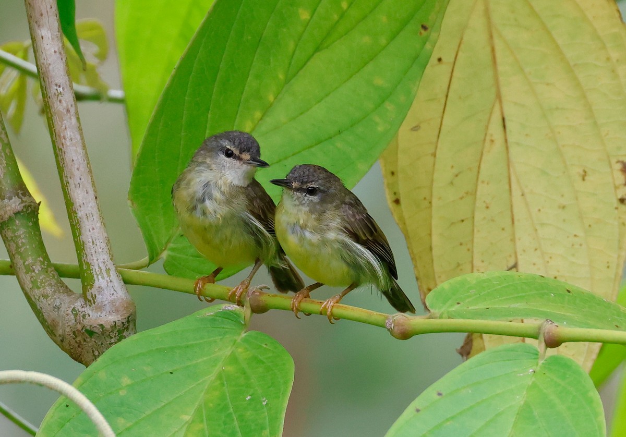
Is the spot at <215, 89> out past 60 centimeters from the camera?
No.
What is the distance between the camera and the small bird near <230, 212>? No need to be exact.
50 centimeters.
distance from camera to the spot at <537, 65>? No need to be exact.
40 centimeters.
